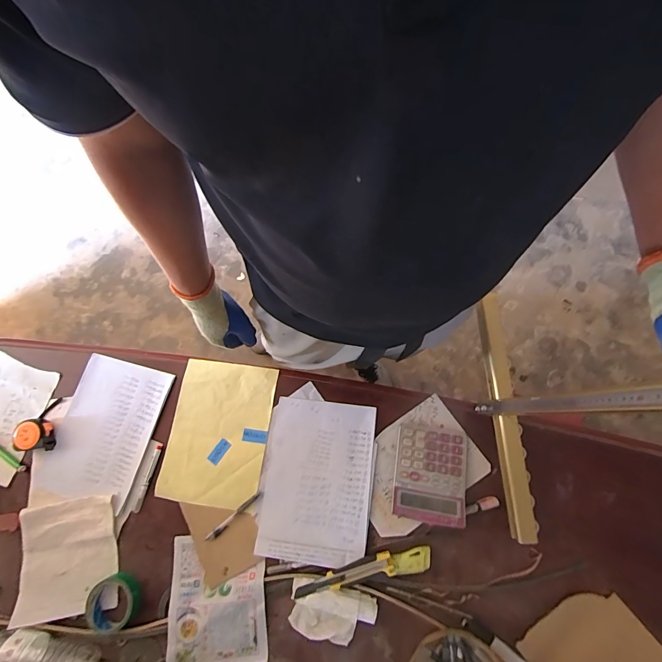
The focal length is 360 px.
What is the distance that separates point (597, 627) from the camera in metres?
0.640

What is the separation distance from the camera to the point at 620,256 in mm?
1421

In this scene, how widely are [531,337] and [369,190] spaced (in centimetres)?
137.4

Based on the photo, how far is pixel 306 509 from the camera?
72.0 cm

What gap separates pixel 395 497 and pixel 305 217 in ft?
2.026

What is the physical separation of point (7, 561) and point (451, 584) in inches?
34.44

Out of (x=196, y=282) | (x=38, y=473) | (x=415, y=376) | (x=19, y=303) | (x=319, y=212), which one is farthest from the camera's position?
(x=19, y=303)

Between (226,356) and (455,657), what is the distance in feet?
3.682

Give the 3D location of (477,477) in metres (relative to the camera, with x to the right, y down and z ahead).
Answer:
(0.288, 0.287, 0.713)

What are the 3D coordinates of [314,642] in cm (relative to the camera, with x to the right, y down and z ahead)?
(-3.0, 56.5, 66.1)

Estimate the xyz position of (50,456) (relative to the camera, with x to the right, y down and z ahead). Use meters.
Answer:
(-0.595, 0.266, 0.771)

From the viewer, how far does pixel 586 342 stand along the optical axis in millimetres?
1334

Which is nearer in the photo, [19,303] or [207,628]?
[207,628]

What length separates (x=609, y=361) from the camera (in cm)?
132.3

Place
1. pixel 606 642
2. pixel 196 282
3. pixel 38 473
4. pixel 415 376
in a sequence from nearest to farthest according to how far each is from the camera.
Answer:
pixel 196 282 → pixel 606 642 → pixel 38 473 → pixel 415 376

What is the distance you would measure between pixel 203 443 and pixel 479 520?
0.568m

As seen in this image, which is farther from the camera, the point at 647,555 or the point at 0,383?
the point at 0,383

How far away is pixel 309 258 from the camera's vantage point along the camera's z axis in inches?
10.43

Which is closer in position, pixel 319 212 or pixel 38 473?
pixel 319 212

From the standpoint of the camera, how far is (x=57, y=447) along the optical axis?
775 millimetres

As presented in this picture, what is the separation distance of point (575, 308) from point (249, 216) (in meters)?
1.482

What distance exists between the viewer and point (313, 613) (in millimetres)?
670

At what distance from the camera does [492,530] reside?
2.264 ft
